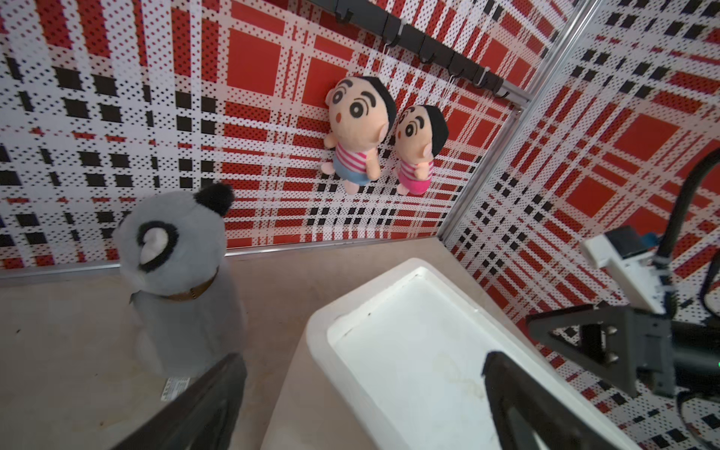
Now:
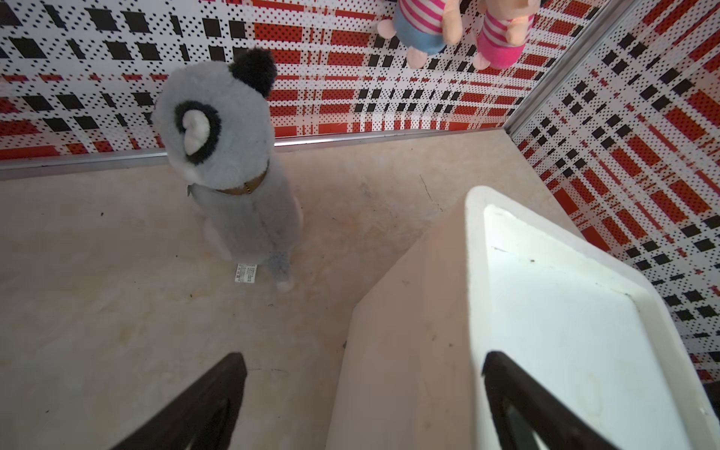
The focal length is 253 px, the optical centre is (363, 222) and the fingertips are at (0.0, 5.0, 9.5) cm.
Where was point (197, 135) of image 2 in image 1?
[155, 248]
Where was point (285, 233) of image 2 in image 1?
[226, 338]
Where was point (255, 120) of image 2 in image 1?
[209, 234]
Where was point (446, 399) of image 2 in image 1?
out of view
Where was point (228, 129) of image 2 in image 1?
[184, 242]
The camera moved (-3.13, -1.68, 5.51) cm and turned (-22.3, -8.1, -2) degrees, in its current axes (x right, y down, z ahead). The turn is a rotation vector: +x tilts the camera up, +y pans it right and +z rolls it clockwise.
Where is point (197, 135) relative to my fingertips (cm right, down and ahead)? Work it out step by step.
In image 1: (155, 248)
Lens distortion: small
Corrected for the turn = (155, 248) rotated by (22.3, 8.1, 2) degrees = (203, 143)
Disparity in y = 143 − 135 = 8 px, too small to triangulate
Depth by eye ≈ 20.5 cm
Right of the camera ≈ -13.5 cm
Down from the camera ≈ -6.6 cm
From the fingertips = (right, down, depth) − fingertips = (-13.5, -6.6, 20.5) − (0.0, 5.0, 9.5) = (-13.5, -11.6, 11.0) cm
If I closed now, would that point be between the fingertips? no
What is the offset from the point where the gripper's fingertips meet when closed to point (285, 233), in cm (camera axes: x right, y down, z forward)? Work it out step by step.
In image 1: (226, 338)
Lens distortion: small
Corrected for the turn = (226, 338) rotated by (22.3, 8.1, 2) degrees = (277, 225)
Disparity in x = 277 − 285 = -8 px, too small to triangulate
Depth by eye ≈ 34.1 cm
Right of the camera ≈ -10.5 cm
Down from the camera ≈ 1.3 cm
From the fingertips = (right, down, depth) − fingertips = (-10.5, 1.3, 34.1) − (0.0, 5.0, 9.5) = (-10.5, -3.7, 24.6) cm
If I closed now, would that point be between the fingertips? no
